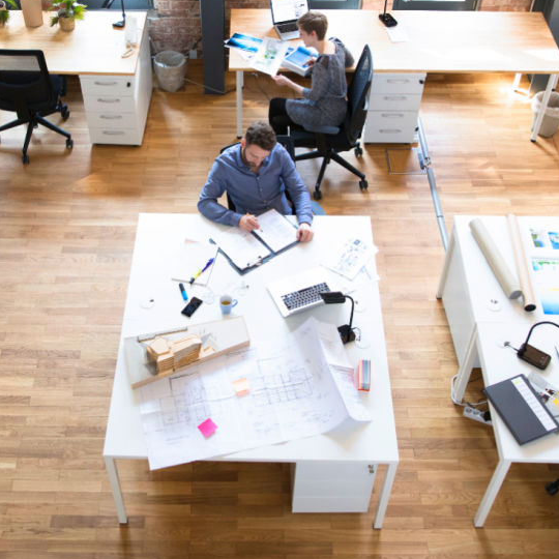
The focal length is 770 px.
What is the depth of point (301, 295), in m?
4.172
